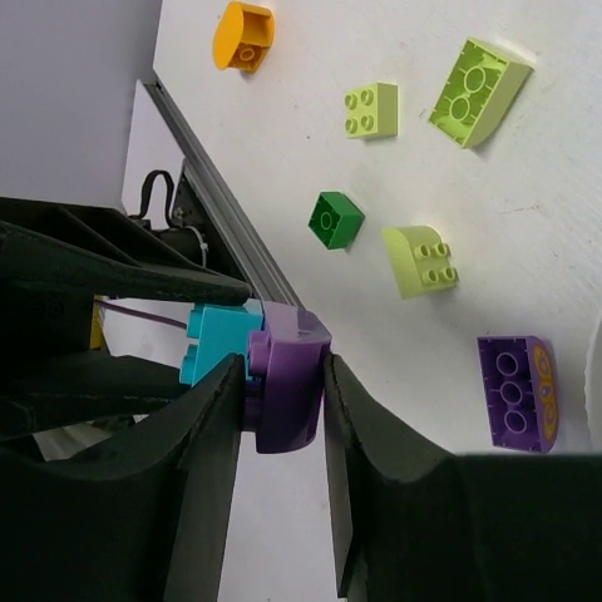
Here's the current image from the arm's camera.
In a depth map coloured red for near and blue for far, would the cyan lego seen at (221,329) be bluer than the lime arched brick seen at (488,75)?
no
Which vertical edge of the frame is not the closest one to the lime arched brick seen at (488,75), left or right?
left
To blur out the purple lego seen at (516,363) for privacy, which half of the image should I blur, left or right?
right
Suppose the lime arched brick seen at (488,75) and the cyan lego seen at (221,329) traded spots. Would the lime arched brick seen at (488,75) then be nearer the camera than the cyan lego seen at (221,329)?
yes
Where would the purple lego seen at (516,363) land, bottom or top, once the image is given a quarter-turn clockwise?
bottom
To slide the lime arched brick seen at (488,75) to the nearest side edge of the photo, which way should it move, right or left?
right
